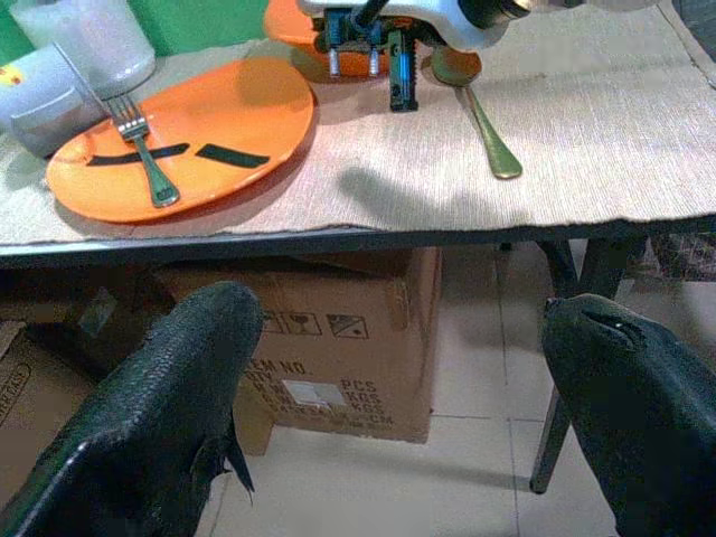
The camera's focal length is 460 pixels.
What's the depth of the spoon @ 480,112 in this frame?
12.8 in
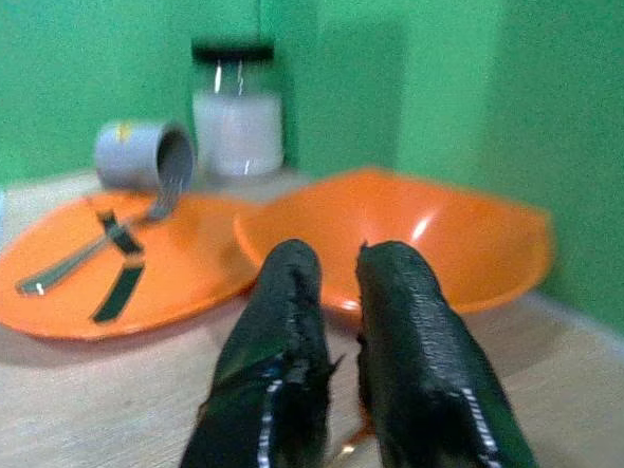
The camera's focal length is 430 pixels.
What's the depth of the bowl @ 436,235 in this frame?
11.8 in
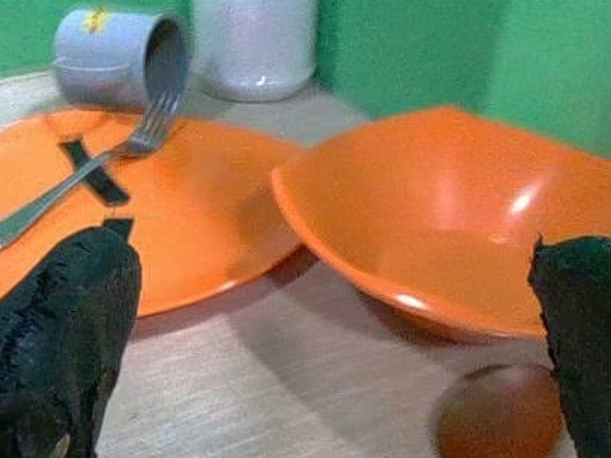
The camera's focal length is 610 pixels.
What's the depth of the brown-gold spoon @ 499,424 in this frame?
8.9 in
